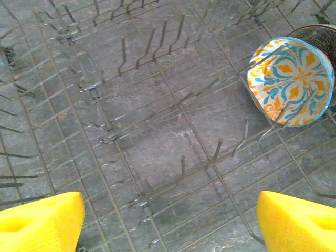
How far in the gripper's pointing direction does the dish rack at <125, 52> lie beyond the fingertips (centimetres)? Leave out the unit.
32

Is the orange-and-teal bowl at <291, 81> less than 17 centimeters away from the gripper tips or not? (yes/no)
no

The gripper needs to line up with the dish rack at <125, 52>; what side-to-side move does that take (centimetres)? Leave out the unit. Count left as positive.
8

